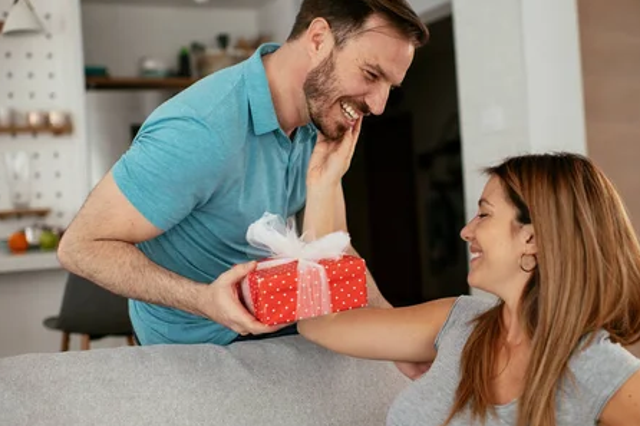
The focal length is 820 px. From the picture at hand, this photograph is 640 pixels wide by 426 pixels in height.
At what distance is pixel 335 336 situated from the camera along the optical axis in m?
1.72

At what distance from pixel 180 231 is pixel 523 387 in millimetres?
804

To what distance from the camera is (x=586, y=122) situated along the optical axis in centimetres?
395

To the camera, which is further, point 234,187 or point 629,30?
point 629,30

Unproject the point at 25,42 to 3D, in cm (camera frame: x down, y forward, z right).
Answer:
(-110, 543, -190)

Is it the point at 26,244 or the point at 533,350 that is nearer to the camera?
the point at 533,350

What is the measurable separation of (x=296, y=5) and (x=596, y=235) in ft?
16.3

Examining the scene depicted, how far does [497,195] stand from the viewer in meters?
1.56

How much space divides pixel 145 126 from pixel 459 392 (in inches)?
31.5

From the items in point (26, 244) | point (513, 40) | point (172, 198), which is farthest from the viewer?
point (26, 244)

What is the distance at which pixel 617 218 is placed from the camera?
146 cm

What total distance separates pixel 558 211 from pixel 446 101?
5.98 metres

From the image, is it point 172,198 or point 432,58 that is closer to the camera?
point 172,198

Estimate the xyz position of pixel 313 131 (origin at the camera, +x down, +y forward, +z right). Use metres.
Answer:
(-0.19, 1.92, -0.01)

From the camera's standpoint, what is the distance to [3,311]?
5.05 m

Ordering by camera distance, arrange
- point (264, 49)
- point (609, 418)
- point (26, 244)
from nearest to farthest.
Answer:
point (609, 418) → point (264, 49) → point (26, 244)

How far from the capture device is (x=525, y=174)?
1514 mm

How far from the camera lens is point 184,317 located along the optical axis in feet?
6.16

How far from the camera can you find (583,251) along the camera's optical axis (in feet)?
4.74

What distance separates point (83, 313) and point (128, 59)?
118 inches

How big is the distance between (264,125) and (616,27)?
2.90 meters

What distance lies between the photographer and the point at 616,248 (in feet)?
4.75

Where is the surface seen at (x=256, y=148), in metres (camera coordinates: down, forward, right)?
(-0.14, 1.77, -0.14)
